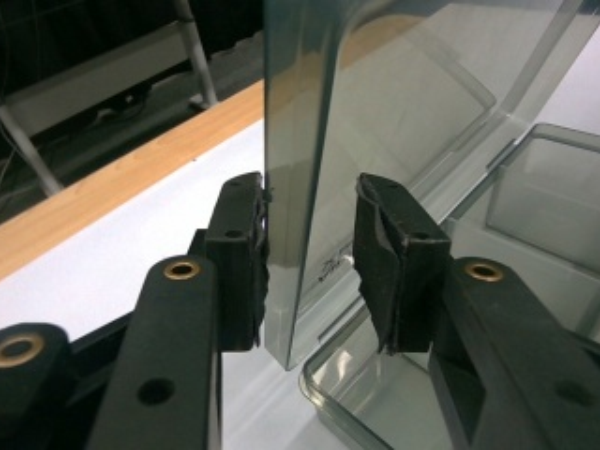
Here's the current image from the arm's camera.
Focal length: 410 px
Prompt: What's the depth to the point at (45,293)?
Response: 238mm

Prompt: Find the distance between the point at (580,154) and the camera.
Response: 222mm

Prompt: Quick one: depth of the point at (599,32)?
Response: 408mm

Prompt: How far off is the point at (593,302) from whoever took this picture?
Response: 153mm

Prompt: The point at (184,23) and the point at (94,111): how much farther off is the second one?
Response: 289mm

Prompt: Need depth of the point at (587,68) from the camera.
Response: 357mm

